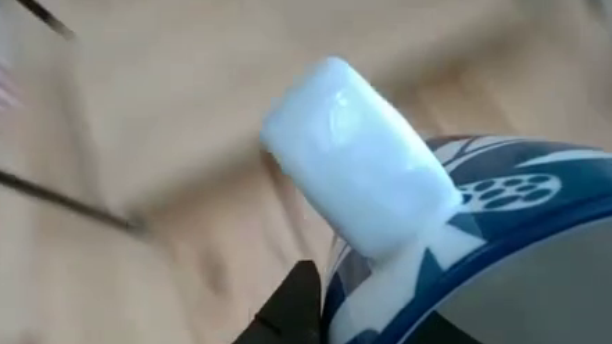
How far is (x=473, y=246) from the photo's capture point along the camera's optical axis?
65 mm

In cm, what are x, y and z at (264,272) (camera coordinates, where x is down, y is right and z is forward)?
(7.4, -3.1, 32.6)

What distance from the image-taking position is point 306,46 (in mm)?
344

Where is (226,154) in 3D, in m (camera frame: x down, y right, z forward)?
(-0.012, -0.056, 0.320)

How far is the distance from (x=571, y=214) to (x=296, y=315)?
4.4 cm

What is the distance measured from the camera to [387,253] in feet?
0.245

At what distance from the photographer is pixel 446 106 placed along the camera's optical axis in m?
0.351

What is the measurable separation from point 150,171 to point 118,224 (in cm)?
5.3

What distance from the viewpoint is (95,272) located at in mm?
355

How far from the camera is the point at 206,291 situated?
0.329m

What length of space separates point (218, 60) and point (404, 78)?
0.144m

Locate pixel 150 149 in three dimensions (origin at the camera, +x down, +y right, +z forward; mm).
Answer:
(-17, -117, 338)

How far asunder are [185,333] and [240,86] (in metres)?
0.188

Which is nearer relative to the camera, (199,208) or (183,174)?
(183,174)

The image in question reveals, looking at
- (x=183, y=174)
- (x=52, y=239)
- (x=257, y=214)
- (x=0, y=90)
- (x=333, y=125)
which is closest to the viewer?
(x=333, y=125)

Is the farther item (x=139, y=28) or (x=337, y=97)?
(x=139, y=28)

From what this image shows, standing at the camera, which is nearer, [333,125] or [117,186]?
[333,125]

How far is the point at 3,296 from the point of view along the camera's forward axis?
1.196 feet

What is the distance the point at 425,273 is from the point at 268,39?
31.6 centimetres

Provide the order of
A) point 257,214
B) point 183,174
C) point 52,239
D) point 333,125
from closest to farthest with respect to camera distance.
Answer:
point 333,125 → point 183,174 → point 257,214 → point 52,239

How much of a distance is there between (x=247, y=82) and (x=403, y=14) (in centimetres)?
12.3

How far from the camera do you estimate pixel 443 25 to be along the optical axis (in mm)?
325

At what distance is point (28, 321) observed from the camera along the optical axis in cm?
35.0
